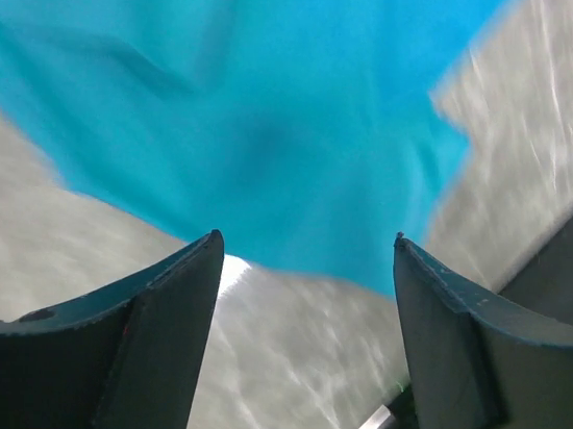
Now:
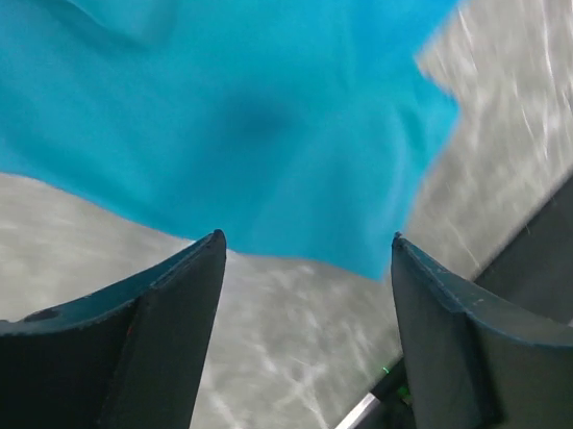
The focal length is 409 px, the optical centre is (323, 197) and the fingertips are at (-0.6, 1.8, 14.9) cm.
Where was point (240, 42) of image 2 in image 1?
[275, 80]
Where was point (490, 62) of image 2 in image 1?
[500, 100]
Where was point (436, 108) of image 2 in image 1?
[448, 139]
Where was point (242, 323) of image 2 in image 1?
[268, 335]
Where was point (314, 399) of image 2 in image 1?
[332, 409]
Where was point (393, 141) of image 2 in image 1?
[409, 169]
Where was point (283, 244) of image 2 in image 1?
[308, 262]
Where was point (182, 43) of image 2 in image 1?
[227, 84]
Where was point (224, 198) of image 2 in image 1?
[255, 218]
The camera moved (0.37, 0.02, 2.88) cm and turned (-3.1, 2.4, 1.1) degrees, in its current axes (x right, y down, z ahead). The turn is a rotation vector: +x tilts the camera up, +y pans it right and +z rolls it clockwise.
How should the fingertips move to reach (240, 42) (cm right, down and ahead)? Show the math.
In image 1: (275, 80)
Lens distortion: small
Without the rotation = (275, 80) rotated by (3.1, -2.4, -1.1) degrees = (254, 56)
Disparity in x = 254 - 240 = 14 px
Pixels from centre = 254 - 323 = -69 px
Depth = (focal length * move right - pixels from centre * move ahead) / disparity = (409 * 0.37 - (-69) * 2.88) / 14 = (151.33 - (-198.72)) / 14 = 350.05 / 14 = 25.0 cm
Right of the camera = (x - centre x) * depth / focal length = (240 - 323) * 25.0 / 409 = -5.1 cm
Down from the camera = (y - centre y) * depth / focal length = (42 - 197) * 25.0 / 409 = -9.5 cm
Offset = (right, down, depth) - fingertips = (-5.1, -9.5, 25.0) - (-0.6, 1.8, 14.9) = (-4.5, -11.3, 10.1) cm
Would the fingertips close on that exact spot? no
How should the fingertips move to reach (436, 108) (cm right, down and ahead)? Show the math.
In image 1: (448, 139)
Lens distortion: small
Without the rotation = (448, 139) rotated by (3.1, -2.4, -1.1) degrees = (429, 115)
Disparity in x = 429 - 436 = -7 px, too small to triangulate
Estimated depth: about 29.4 cm
Right of the camera = (x - centre x) * depth / focal length = (436 - 323) * 29.4 / 409 = 8.1 cm
Down from the camera = (y - centre y) * depth / focal length = (108 - 197) * 29.4 / 409 = -6.4 cm
Offset = (right, down, depth) - fingertips = (8.1, -6.4, 29.4) - (-0.6, 1.8, 14.9) = (8.7, -8.2, 14.5) cm
Would the fingertips close on that exact spot? no
